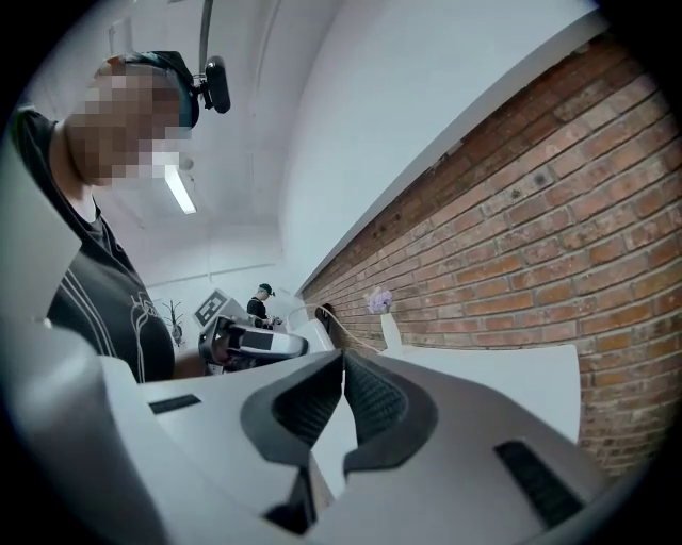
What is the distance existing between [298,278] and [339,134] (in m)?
1.732

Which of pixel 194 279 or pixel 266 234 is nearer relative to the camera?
pixel 194 279

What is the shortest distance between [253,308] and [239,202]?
1.806 metres

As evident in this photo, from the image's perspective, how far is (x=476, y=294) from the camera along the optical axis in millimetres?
454

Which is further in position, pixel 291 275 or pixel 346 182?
pixel 291 275

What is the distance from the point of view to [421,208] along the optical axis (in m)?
0.598

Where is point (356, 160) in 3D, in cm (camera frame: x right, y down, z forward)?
(7.1, -53.9, 67.9)

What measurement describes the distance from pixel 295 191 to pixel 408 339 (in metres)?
1.751

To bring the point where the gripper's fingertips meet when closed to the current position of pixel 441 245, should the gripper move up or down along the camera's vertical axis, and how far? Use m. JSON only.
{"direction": "up", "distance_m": 0.155}

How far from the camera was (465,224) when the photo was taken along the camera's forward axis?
1.500ft

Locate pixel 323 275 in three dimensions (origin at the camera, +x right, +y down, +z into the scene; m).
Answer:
(-0.196, 0.034, 1.698)

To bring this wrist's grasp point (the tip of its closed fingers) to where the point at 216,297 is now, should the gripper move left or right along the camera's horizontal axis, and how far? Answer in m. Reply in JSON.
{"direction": "left", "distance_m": 0.186}

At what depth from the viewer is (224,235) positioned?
8.774 ft

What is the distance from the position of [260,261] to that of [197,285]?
1225mm

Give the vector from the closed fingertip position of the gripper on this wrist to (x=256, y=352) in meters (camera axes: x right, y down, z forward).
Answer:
(-0.093, 0.042, 0.056)

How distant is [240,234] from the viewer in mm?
2812

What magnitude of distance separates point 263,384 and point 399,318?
2.804 feet

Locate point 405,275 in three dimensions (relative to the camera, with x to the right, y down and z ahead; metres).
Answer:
(0.306, 0.015, 0.739)

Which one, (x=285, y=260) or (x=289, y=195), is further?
(x=285, y=260)

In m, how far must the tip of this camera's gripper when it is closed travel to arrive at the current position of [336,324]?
1.563

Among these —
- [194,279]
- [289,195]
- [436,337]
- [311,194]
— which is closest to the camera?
[436,337]

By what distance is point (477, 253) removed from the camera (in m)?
0.435

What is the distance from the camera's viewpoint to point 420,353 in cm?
62.7

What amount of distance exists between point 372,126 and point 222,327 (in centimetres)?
83.5

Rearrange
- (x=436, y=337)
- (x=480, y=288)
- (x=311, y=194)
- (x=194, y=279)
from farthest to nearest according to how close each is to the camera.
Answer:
(x=194, y=279), (x=311, y=194), (x=436, y=337), (x=480, y=288)

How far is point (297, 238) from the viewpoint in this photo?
183.7 centimetres

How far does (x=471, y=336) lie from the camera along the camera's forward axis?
0.475m
